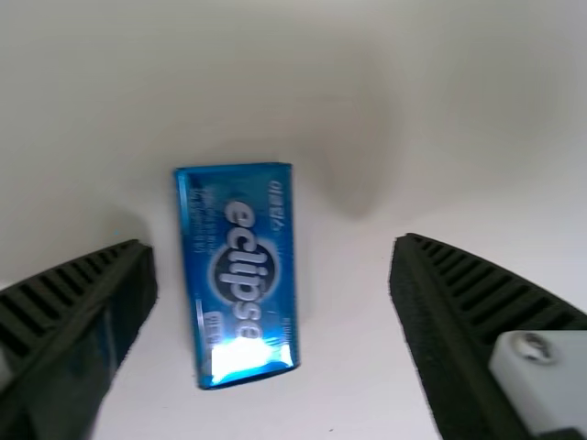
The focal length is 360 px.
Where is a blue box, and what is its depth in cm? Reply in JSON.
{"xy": [235, 206], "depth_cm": 11.1}
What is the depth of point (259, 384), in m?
0.14
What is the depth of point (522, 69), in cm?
14.6
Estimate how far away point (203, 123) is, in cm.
11.3
